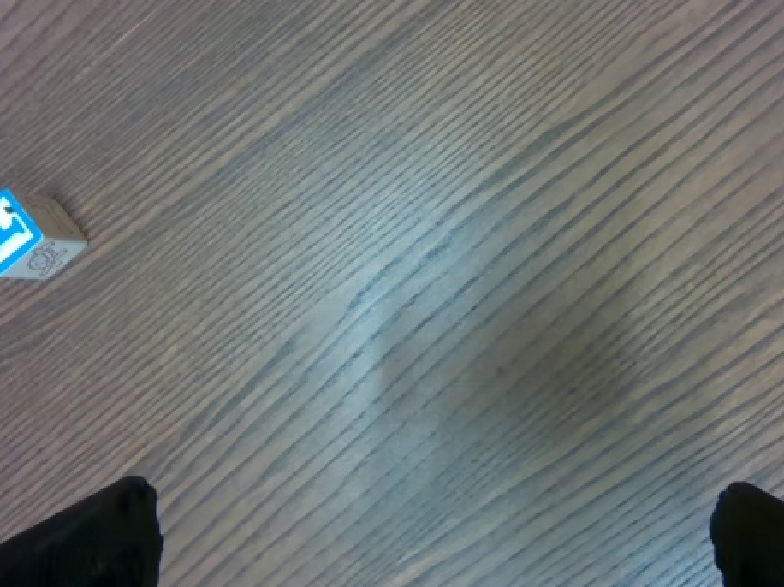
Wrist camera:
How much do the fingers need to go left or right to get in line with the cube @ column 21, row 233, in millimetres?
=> 194 millimetres left
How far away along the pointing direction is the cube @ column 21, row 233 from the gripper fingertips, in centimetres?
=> around 16.6 centimetres
